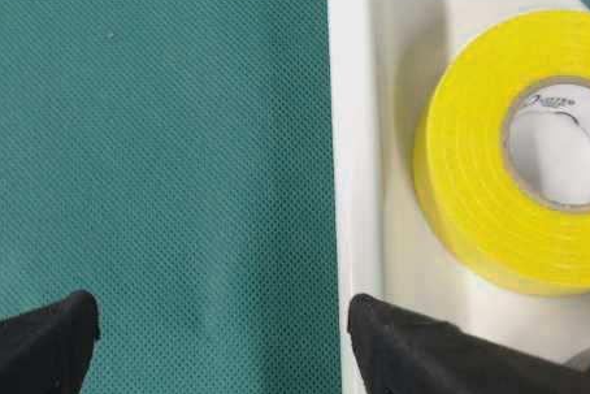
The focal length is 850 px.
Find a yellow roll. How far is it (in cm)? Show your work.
Location: (482, 210)
Endpoints: (538, 12), (538, 293)
Apparent size = 293 − 12 = 281 px
True size ≈ 7.4 cm
Depth = focal length × true size / apparent size = 850 × 7.4 / 281 = 22.4 cm
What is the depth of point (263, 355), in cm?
22.4
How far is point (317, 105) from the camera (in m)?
0.237
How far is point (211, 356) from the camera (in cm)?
22.3
